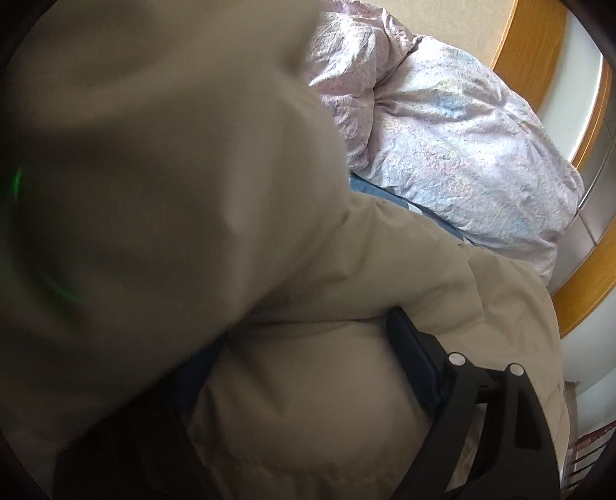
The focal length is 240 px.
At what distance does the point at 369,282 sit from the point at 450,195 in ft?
1.11

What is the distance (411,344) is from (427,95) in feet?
1.32

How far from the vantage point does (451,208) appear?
1.103 ft

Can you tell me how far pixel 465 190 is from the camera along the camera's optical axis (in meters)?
0.32

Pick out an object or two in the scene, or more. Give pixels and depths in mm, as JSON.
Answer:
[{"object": "crumpled pink floral duvet", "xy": [443, 146], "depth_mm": 309}]

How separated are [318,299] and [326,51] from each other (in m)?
0.39

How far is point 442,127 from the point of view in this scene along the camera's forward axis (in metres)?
0.32

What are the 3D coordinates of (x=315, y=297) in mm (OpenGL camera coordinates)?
(3, -16, -83)

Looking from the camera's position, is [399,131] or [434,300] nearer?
[434,300]

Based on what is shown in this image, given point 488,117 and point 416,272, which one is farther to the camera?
point 488,117

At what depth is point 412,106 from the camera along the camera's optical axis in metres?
0.32

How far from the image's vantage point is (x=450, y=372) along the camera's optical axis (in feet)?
0.20

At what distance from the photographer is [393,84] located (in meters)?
0.32

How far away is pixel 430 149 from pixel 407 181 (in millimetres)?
69

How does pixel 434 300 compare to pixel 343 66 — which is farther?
pixel 343 66

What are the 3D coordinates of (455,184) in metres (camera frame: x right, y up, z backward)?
(0.241, 0.108, -0.319)

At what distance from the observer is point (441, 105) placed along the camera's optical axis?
299 millimetres

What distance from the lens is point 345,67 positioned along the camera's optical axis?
0.917 ft
